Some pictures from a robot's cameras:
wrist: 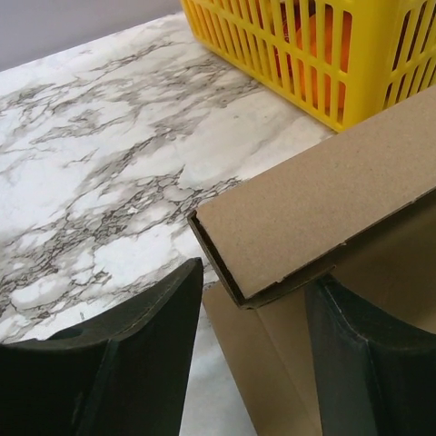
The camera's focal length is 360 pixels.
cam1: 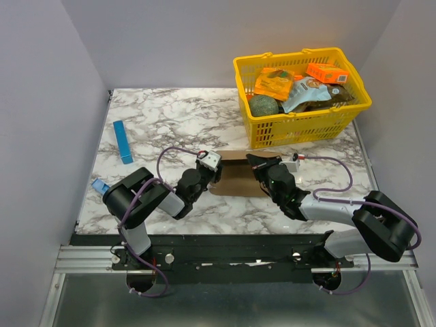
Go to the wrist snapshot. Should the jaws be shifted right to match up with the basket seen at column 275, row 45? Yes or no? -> yes
